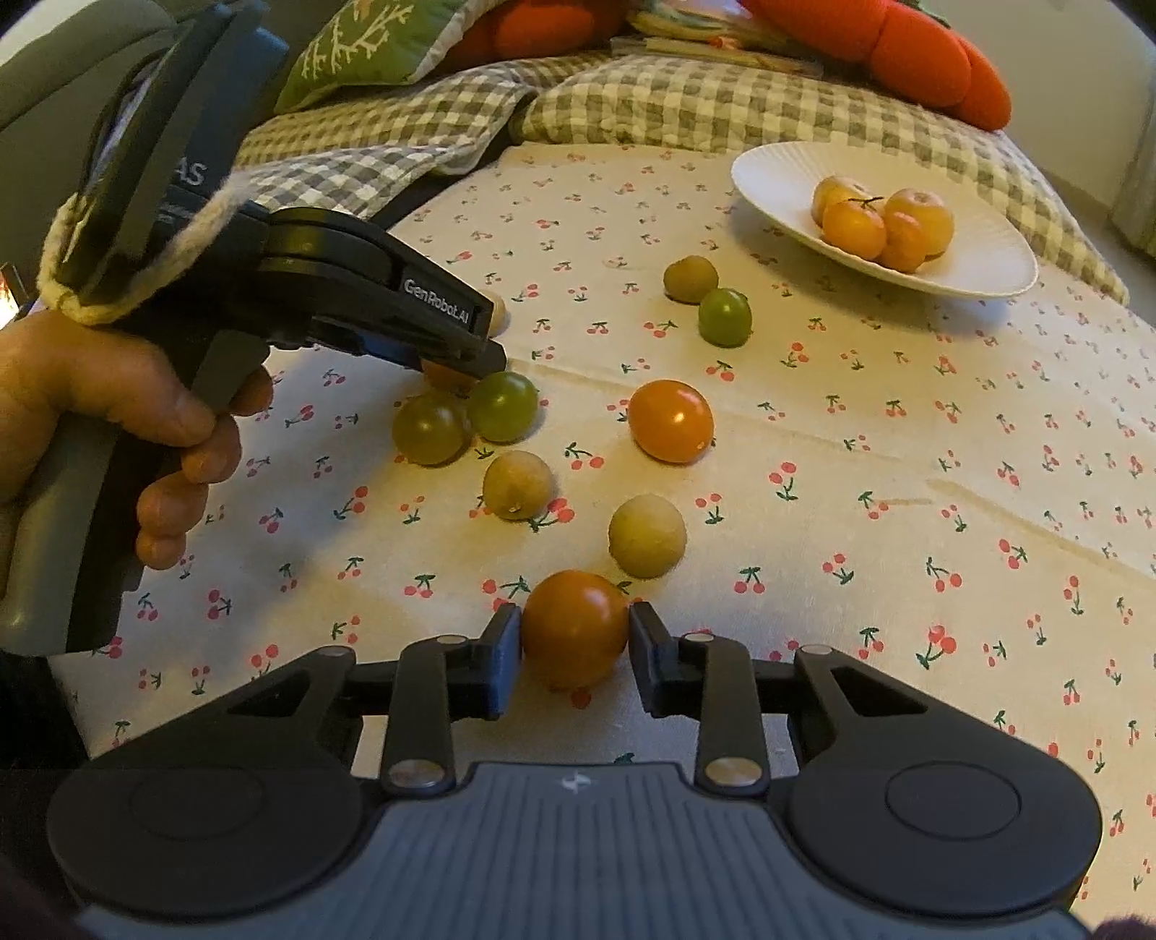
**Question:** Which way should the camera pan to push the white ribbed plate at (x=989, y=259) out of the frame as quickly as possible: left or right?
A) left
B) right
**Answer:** A

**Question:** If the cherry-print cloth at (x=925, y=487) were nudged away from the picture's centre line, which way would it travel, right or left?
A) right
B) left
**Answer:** A

